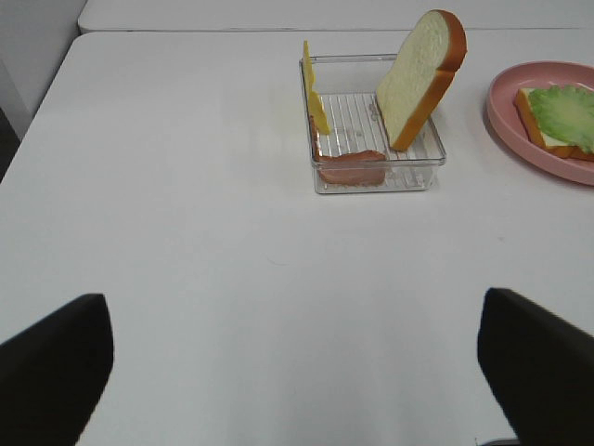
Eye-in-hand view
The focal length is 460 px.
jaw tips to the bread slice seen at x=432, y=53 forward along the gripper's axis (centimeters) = 38.4
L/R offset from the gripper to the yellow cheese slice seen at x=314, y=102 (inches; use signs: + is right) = 1.1
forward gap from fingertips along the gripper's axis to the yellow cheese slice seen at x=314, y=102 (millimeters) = 425
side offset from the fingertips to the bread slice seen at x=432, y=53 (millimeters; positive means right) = 143
